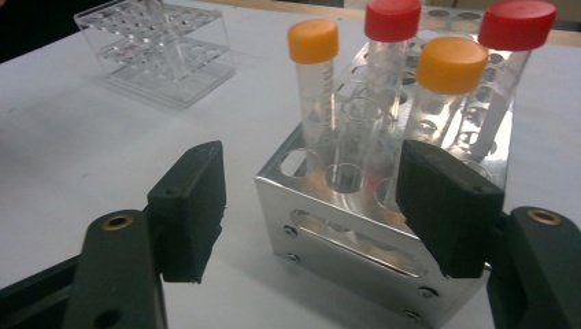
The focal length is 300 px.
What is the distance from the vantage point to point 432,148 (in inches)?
3.59

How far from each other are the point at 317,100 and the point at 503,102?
3.05 inches

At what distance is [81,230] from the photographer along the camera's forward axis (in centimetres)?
21.6

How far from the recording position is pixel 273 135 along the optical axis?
274 mm

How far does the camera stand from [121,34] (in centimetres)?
30.3

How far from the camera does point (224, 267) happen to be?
18.7cm

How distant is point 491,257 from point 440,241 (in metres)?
0.012

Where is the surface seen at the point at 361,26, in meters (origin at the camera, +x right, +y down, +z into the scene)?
(0.102, -0.198, 0.426)

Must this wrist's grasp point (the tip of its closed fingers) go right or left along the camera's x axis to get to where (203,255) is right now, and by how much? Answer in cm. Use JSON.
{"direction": "left", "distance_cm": 3.2}

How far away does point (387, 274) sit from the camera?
0.457ft

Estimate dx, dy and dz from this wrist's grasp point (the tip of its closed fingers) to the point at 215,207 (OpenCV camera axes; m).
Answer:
(-0.031, 0.006, -0.023)

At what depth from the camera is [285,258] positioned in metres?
0.187

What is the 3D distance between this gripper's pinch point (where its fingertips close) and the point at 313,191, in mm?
22

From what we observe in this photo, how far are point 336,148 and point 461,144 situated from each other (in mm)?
60

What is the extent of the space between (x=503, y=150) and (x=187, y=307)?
0.613 feet

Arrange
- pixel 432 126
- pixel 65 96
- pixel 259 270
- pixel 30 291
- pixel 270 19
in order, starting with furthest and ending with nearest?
pixel 270 19
pixel 65 96
pixel 259 270
pixel 432 126
pixel 30 291

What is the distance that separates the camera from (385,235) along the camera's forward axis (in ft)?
0.395

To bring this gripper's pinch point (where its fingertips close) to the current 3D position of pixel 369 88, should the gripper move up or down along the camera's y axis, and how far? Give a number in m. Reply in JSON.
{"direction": "up", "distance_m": 0.043}

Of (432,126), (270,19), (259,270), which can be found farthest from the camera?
(270,19)

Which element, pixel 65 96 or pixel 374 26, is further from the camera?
pixel 65 96

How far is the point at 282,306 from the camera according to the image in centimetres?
16.8

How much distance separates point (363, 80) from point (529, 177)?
14.7cm

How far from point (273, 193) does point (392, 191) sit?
0.054 meters

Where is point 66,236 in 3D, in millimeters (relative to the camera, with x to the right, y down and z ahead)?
(-162, 52, 214)

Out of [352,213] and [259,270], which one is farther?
[259,270]

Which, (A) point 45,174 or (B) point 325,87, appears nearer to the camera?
(B) point 325,87

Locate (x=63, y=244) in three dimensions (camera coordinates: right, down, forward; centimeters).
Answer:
(-16.0, 5.7, 20.9)
